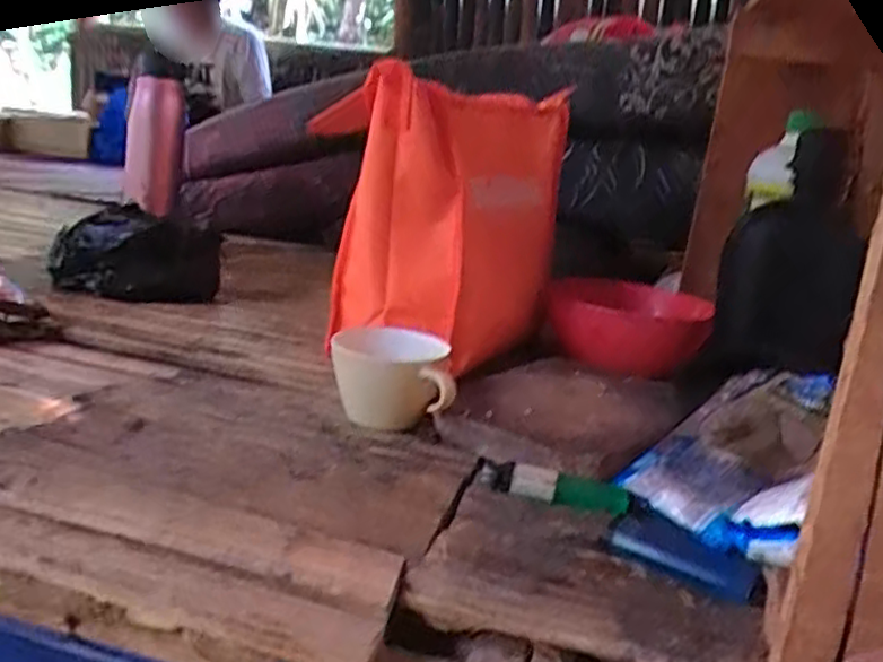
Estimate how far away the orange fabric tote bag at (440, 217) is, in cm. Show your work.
Edge pixels: (454, 92), (456, 377)
Actual span ≈ 24.8 cm
Span in pixels = √((456 − 454)² + (377 − 92)²) = 285 px
Focal length ≈ 770 px
Distance from the camera = focal length × actual span ÷ span in pixels = 770 × 24.8 ÷ 285 = 67.0 cm
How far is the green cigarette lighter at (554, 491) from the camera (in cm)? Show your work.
Edge pixels: (480, 470), (630, 505)
Actual span ≈ 8.5 cm
Span in pixels = √((630 − 480)² + (505 − 470)²) = 154 px
Distance from the camera = focal length × actual span ÷ span in pixels = 770 × 8.5 ÷ 154 = 42.5 cm
